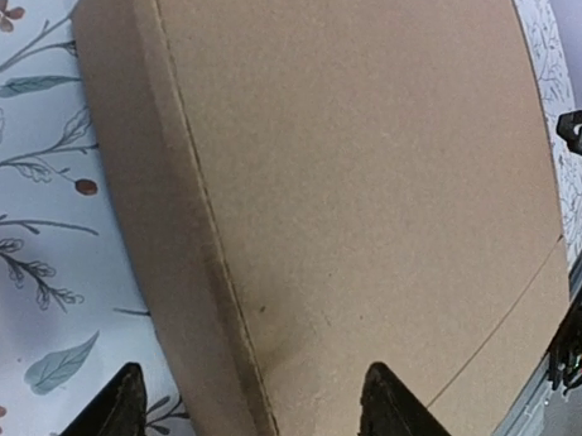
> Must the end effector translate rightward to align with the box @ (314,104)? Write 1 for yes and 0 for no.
1
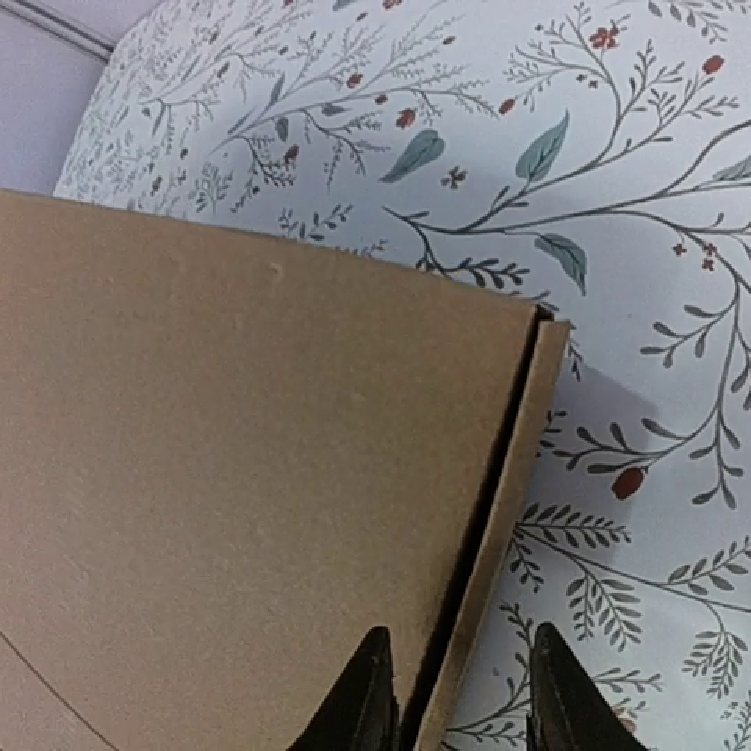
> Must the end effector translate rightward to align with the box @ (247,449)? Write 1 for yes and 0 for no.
0
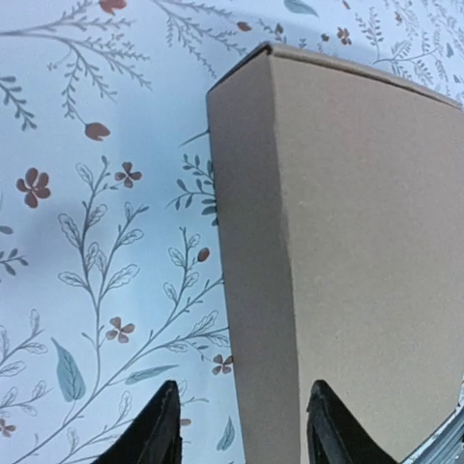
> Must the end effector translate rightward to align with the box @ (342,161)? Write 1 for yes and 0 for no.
1
